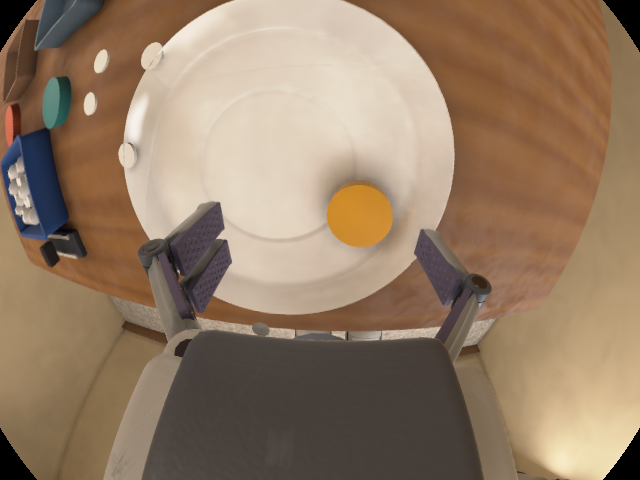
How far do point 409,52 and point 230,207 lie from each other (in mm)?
178

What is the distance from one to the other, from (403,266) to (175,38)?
0.24 m

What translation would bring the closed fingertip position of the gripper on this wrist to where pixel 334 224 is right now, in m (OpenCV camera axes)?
(0.010, -0.010, 0.032)

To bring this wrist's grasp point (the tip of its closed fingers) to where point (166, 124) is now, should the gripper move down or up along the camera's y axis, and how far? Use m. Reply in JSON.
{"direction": "up", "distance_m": 0.091}

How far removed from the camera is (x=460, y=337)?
0.06 meters

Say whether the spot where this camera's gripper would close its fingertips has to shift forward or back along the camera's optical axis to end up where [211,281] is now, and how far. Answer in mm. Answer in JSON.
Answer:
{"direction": "back", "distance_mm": 18}

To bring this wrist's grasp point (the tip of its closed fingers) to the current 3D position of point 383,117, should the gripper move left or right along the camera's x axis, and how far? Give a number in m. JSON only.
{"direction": "right", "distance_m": 0.043}

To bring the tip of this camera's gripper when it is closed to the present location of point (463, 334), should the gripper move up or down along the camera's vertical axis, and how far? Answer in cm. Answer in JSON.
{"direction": "down", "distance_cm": 3.7}

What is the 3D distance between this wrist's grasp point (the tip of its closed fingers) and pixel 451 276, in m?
0.08

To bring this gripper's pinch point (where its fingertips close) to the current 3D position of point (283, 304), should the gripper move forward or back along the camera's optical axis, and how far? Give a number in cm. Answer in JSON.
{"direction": "forward", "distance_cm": 7.4}

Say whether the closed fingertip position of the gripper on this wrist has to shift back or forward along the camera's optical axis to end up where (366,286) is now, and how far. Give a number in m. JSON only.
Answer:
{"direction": "forward", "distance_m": 0.057}

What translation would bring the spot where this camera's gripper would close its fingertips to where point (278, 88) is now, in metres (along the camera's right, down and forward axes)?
(-0.030, -0.105, -0.003)

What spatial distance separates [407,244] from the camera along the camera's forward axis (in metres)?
0.17

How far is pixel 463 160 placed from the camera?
15.7 cm

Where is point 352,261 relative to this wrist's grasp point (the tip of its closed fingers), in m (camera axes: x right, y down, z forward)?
(0.028, 0.021, 0.063)

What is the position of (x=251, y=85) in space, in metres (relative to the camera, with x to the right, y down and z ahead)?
(-0.048, -0.109, 0.127)

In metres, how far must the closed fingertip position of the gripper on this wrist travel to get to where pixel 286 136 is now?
0.08

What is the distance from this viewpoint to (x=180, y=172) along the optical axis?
0.519ft

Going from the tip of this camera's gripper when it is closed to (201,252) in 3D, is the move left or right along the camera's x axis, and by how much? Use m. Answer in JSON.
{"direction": "left", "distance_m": 0.062}

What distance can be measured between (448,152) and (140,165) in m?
0.24
